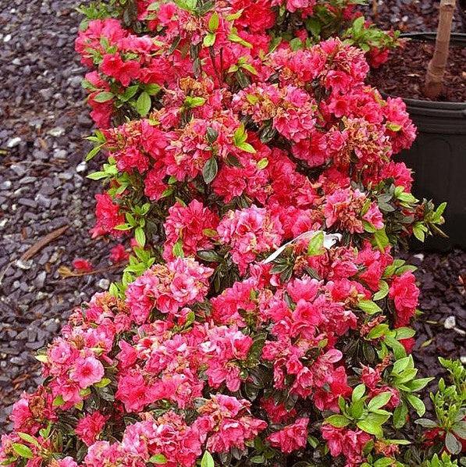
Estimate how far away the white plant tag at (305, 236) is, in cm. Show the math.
Endpoints: (266, 258), (340, 240)
Physical span ≈ 18.7 cm
Span in the image = √((340 − 266)² + (258 − 240)²) = 76 px
Focal length ≈ 740 px
Distance = focal length × physical span ÷ span in the image = 740 × 18.7 ÷ 76 = 182.1 cm
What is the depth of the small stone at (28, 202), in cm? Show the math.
Endpoints: (18, 200), (36, 204)
Physical span ≈ 8.5 cm
Span in the image = √((36 − 18)² + (204 − 200)²) = 18 px
Distance = focal length × physical span ÷ span in the image = 740 × 8.5 ÷ 18 = 349.4 cm
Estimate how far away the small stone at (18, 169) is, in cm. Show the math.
Endpoints: (10, 169), (25, 169)
Physical span ≈ 7.1 cm
Span in the image = 25 − 10 = 15 px
Distance = focal length × physical span ÷ span in the image = 740 × 7.1 ÷ 15 = 350.3 cm
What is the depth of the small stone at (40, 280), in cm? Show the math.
Endpoints: (44, 270), (38, 288)
Physical span ≈ 7.4 cm
Span in the image = √((44 − 38)² + (288 − 270)²) = 19 px
Distance = focal length × physical span ÷ span in the image = 740 × 7.4 ÷ 19 = 288.2 cm
